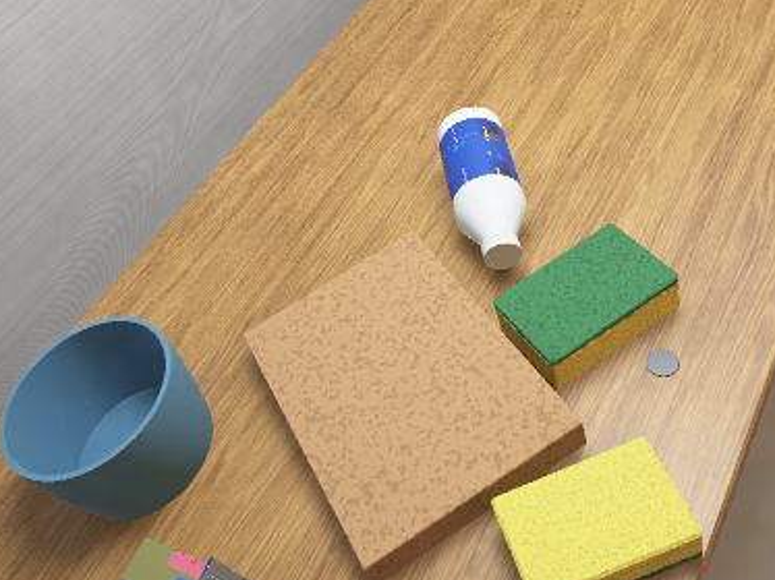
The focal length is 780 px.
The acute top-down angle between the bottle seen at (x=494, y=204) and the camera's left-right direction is 84°.
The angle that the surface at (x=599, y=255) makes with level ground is 0°.
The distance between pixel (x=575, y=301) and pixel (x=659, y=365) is 7.1 cm.
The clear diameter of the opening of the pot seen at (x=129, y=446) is 12.6 cm.
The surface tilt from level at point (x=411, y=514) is 0°.
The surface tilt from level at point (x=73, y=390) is 84°.
